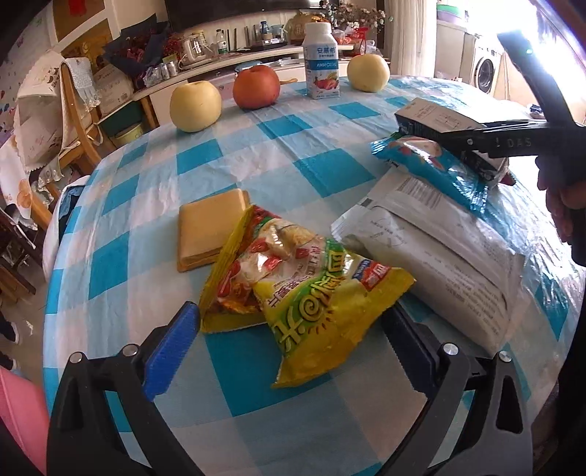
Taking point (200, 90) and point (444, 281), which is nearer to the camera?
point (444, 281)

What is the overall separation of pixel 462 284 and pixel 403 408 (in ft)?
0.243

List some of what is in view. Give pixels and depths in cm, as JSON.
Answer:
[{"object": "yellow snack bag", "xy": [315, 293], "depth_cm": 9.9}, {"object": "flat tan box", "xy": [209, 227], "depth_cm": 15.3}, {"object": "carton", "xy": [429, 117], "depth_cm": 18.3}, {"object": "white mailer bag", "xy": [440, 256], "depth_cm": 10.7}, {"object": "checked tablecloth", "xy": [256, 154], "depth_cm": 22.1}]

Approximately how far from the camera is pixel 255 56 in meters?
1.001

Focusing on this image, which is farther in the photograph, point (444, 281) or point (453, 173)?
point (453, 173)

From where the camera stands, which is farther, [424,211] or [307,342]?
[424,211]

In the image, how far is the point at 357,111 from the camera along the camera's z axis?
0.273 meters

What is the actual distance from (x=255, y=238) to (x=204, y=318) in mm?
54

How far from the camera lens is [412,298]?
115mm

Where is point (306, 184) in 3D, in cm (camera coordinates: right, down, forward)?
(1.4, -4.6, 18.4)

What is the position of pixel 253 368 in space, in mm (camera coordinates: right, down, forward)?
(-19, 68, 103)

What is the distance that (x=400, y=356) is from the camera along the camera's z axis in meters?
0.080

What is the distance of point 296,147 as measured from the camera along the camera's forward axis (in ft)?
0.728

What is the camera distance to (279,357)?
4.16 inches

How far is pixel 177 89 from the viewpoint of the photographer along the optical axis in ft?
0.769

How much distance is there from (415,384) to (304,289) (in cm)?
6.6

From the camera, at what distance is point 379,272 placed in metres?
0.102

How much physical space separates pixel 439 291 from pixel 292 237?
0.086 metres
